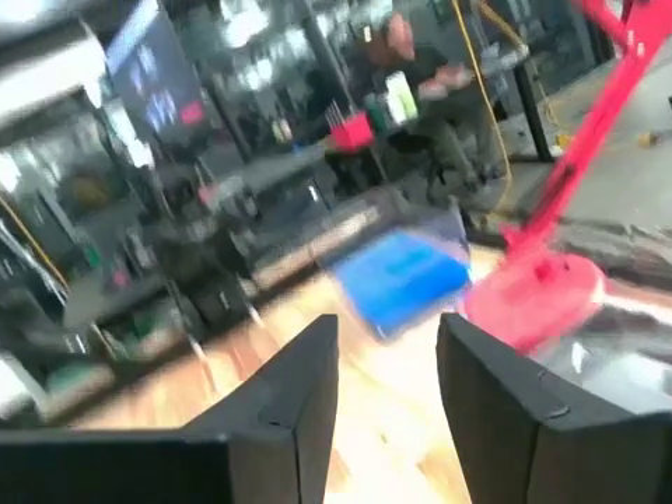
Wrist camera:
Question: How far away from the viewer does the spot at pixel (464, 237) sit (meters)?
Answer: 0.622

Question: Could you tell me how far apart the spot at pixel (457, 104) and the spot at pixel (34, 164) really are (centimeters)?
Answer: 298.4

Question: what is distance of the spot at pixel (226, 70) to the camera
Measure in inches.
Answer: 143.0

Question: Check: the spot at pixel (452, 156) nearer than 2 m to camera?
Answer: No

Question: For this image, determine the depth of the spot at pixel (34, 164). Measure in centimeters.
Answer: 327.5

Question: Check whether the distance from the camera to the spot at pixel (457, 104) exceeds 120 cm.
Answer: Yes

